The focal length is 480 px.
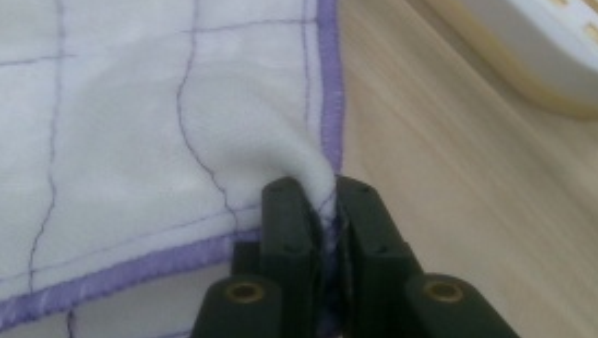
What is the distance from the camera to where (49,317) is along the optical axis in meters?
0.11

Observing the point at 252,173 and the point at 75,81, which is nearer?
the point at 252,173

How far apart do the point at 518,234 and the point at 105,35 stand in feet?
0.48

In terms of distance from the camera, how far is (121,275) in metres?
0.11

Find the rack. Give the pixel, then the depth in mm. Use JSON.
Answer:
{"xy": [559, 20], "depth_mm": 148}

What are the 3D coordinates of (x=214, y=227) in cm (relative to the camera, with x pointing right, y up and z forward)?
(-2.1, -1.5, 11.5)

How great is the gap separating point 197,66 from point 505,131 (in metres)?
0.10

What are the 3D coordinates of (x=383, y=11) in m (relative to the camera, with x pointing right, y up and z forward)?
(0.030, 0.056, 0.174)

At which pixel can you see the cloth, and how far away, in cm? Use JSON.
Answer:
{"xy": [29, 140], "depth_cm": 13.3}

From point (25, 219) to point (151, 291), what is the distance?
39 mm

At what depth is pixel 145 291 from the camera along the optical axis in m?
0.12

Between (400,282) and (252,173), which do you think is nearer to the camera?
(400,282)

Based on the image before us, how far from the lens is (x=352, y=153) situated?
154 millimetres

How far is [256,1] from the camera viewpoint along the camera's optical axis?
162mm

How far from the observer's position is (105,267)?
11.1 cm

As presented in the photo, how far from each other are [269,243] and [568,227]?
0.381ft

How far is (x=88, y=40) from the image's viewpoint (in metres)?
0.15

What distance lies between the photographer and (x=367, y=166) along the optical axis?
0.504ft

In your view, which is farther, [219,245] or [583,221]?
[583,221]
